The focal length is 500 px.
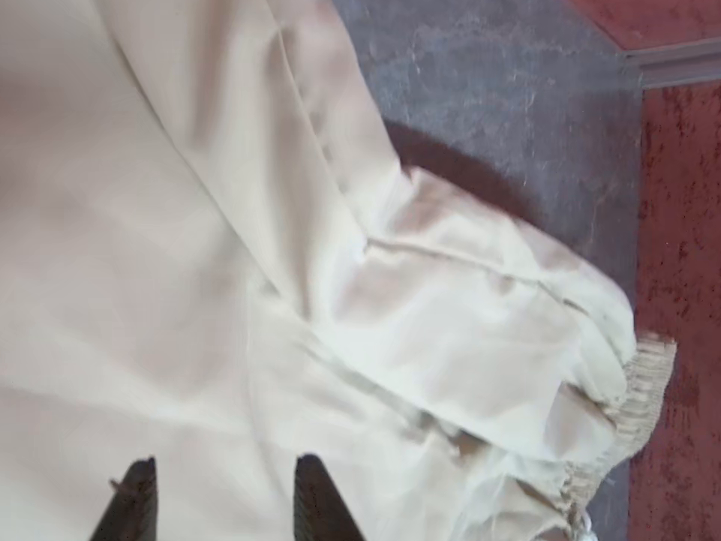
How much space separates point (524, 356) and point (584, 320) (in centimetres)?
5.4

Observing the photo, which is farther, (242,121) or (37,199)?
(242,121)

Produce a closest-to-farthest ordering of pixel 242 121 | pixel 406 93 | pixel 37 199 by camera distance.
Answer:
pixel 37 199 → pixel 242 121 → pixel 406 93

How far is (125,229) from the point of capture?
0.150 m

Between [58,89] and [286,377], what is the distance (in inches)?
5.43

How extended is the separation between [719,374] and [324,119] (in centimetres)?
64.4

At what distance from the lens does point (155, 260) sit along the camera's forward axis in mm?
161

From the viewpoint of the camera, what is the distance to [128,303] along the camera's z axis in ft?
0.507

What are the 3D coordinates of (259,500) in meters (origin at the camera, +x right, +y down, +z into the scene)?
(-0.042, 0.085, 0.212)

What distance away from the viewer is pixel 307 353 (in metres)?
0.226

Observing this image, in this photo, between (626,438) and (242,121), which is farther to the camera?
(626,438)

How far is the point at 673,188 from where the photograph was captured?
68.3cm

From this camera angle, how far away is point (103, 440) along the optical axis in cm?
15.3

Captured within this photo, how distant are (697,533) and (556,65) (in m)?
0.517

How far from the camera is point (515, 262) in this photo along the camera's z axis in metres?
0.282

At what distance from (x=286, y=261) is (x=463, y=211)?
9.1cm

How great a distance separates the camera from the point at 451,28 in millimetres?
306

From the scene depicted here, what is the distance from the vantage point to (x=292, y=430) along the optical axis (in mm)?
223

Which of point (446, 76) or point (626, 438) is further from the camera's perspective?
point (626, 438)

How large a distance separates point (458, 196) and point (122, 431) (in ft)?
0.547

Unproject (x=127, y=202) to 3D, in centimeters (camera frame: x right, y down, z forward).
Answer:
(-7.4, -2.0, 14.9)

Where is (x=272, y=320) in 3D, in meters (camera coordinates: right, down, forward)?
(-0.036, 0.019, 0.207)

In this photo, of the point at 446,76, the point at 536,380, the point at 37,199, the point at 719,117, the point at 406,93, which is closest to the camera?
the point at 37,199
